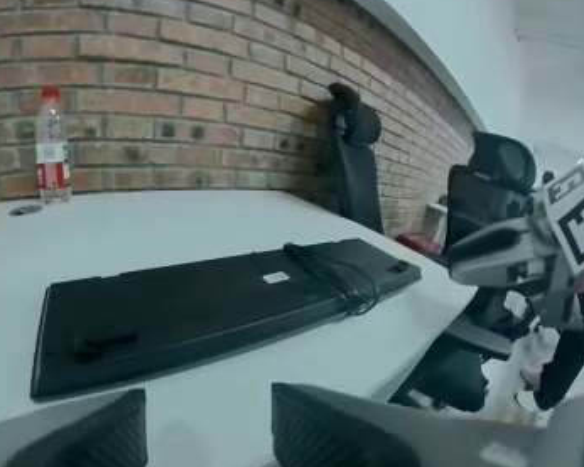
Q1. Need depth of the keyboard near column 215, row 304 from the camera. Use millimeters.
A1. 202 millimeters

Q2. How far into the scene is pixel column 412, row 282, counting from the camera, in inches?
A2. 14.8 inches

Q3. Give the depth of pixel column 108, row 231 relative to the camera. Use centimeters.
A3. 31.0 centimeters

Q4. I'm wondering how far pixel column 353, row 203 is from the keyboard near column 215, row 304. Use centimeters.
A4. 53.3 centimeters

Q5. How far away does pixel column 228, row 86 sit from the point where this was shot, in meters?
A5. 0.614 meters

